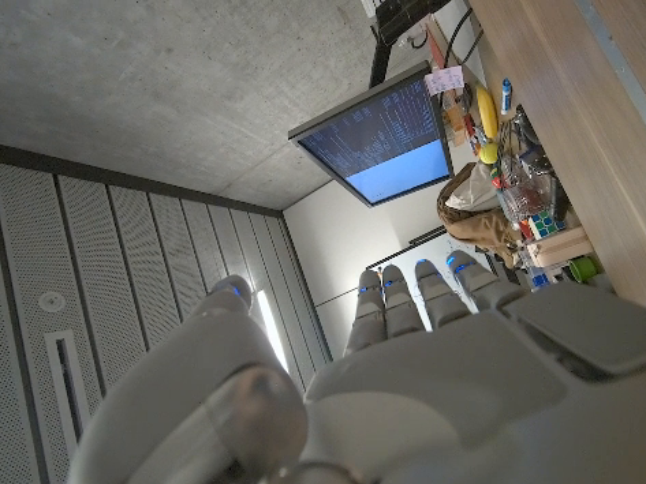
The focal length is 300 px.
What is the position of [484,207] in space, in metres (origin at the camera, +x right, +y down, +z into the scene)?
(0.695, -0.133, 1.255)

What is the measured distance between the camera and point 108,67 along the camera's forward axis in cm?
115.9

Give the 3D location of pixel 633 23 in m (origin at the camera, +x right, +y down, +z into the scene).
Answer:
(0.234, -0.151, 0.218)

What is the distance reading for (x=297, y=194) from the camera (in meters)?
2.68

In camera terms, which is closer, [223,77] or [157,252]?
[223,77]

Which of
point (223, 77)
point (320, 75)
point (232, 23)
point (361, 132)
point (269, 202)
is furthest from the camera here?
point (269, 202)

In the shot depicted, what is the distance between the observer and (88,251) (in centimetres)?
138.4

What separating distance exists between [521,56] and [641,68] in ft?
0.79

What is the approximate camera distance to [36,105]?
3.897ft

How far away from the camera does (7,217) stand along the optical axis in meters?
1.20

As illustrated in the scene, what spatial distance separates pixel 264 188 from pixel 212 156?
0.59 meters

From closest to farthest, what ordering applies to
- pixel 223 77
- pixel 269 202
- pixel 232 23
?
pixel 232 23
pixel 223 77
pixel 269 202

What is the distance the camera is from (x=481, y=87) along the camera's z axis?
2.745ft

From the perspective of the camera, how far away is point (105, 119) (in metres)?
1.34

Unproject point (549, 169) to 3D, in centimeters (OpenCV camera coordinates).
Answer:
(42.6, -12.4, 54.2)

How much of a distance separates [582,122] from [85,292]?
5.342 ft

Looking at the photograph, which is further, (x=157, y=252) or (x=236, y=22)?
(x=157, y=252)

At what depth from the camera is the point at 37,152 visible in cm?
137.2

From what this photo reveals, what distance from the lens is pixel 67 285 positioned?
1.26 m

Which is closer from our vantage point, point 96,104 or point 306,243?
point 96,104

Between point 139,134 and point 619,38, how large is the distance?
1.67m

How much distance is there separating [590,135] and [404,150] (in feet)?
2.10

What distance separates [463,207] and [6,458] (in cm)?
174.6
